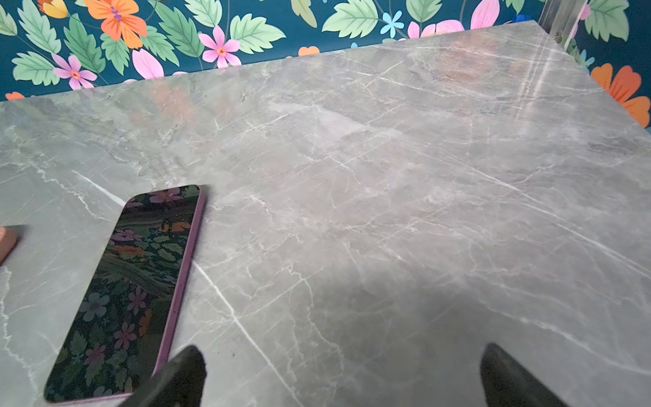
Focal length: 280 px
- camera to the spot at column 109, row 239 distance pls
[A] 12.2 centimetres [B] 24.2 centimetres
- [B] 24.2 centimetres
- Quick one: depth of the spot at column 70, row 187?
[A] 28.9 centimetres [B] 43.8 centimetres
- [A] 28.9 centimetres
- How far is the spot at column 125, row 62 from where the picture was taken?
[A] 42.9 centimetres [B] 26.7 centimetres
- [A] 42.9 centimetres
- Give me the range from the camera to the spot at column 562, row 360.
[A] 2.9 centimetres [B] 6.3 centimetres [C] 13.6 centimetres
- [C] 13.6 centimetres
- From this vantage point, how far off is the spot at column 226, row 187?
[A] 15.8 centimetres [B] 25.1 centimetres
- [B] 25.1 centimetres
